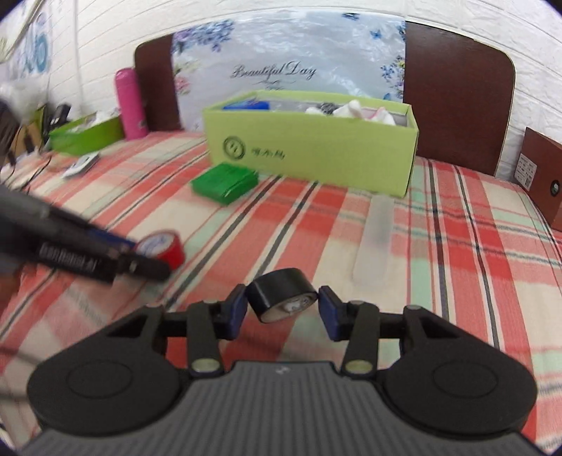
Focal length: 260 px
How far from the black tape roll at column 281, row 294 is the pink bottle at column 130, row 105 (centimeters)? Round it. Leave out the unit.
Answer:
65
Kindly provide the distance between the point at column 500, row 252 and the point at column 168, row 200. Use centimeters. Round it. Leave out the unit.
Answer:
40
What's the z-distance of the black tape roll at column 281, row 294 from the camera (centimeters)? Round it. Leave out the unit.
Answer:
12
